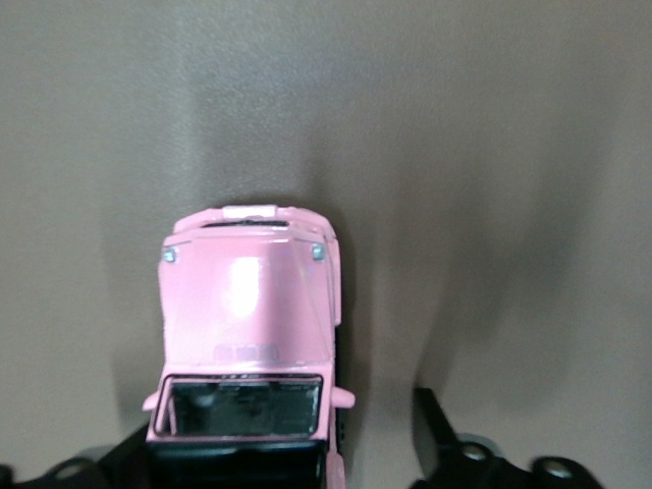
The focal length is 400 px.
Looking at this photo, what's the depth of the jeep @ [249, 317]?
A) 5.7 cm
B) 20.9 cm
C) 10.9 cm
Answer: C)
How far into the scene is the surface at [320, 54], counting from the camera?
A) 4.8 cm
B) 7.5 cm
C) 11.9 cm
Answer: C)
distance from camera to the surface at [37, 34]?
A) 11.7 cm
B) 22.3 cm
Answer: A)
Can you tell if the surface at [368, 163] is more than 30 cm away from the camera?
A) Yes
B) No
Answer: B)
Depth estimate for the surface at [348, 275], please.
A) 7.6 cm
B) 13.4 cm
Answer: B)
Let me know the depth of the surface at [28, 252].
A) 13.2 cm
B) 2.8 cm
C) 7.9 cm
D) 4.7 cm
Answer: A)
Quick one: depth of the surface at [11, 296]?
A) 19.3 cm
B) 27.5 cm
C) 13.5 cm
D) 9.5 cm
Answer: C)
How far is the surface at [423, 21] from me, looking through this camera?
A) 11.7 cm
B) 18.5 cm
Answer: A)
